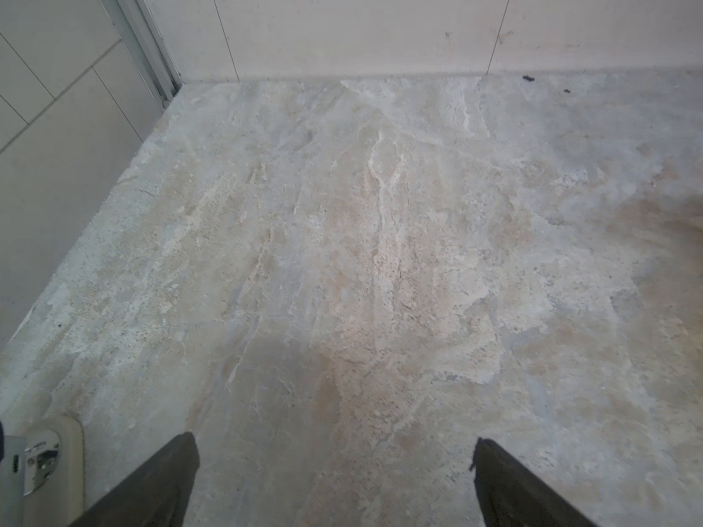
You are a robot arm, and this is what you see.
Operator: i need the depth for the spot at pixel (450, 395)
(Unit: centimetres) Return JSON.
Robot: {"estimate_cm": 15.9}
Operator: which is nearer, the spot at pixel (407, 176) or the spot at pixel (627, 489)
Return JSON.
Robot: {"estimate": "spot at pixel (627, 489)"}
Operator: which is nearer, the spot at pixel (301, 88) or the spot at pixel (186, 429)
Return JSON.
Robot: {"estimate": "spot at pixel (186, 429)"}
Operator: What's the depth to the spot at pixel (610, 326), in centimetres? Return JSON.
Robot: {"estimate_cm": 17.4}
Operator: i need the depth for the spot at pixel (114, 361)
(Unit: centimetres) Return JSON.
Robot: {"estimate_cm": 17.8}
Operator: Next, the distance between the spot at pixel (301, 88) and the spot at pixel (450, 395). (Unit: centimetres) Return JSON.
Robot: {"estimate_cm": 33.4}
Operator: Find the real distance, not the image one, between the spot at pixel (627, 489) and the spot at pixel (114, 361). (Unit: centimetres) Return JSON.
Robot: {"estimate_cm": 27.9}
